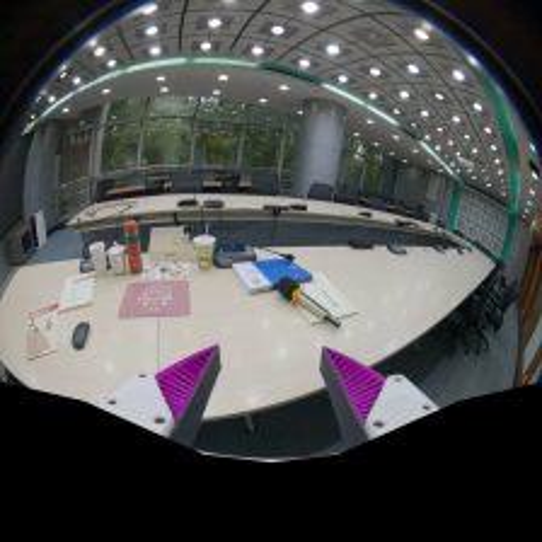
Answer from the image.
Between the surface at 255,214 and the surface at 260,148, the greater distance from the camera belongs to the surface at 260,148.
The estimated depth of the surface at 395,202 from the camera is 8.73 m.
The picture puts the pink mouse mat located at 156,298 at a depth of 0.66 m.
